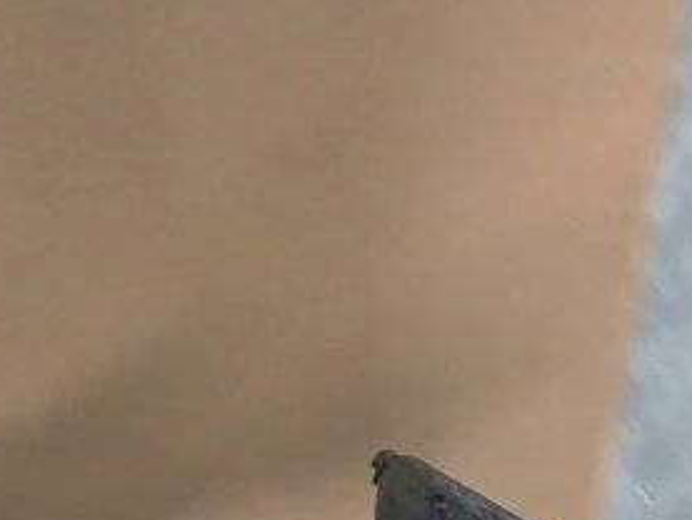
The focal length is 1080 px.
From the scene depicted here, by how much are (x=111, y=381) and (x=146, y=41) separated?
5.5cm

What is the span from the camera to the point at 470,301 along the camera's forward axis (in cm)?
19.5

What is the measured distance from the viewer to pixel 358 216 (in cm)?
18.4

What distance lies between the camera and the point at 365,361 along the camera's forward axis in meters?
0.187

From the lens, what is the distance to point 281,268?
180 millimetres

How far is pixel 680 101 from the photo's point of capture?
0.268m

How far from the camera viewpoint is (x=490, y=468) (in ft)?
0.659

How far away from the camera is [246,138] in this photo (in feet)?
0.579

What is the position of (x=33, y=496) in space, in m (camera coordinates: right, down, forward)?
(-0.052, 0.039, 0.172)

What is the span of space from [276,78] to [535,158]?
1.92 inches

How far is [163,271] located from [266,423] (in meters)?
0.031

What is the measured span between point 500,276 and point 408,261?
19mm

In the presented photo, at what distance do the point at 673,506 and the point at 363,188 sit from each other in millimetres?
140

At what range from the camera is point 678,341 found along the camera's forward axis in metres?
0.274

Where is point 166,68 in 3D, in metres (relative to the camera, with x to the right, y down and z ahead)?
(-0.029, -0.030, 0.172)

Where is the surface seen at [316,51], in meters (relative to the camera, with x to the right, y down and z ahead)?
(-0.006, -0.033, 0.179)

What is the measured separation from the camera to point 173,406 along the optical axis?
0.581 feet
